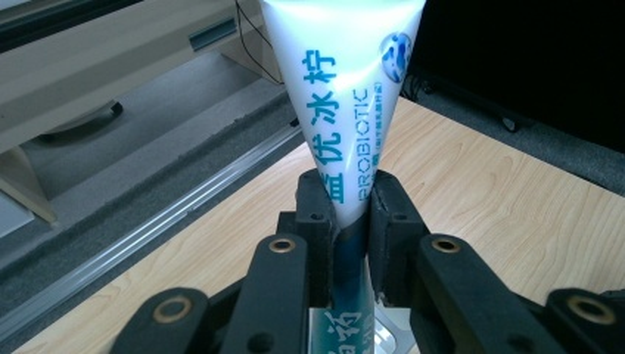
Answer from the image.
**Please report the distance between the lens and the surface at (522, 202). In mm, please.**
I'd say 393 mm.

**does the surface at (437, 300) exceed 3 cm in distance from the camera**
yes

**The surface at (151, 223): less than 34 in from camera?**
no

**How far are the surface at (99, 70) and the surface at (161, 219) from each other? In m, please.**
Roughly 0.562 m in a straight line.

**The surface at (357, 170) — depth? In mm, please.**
Around 84 mm.

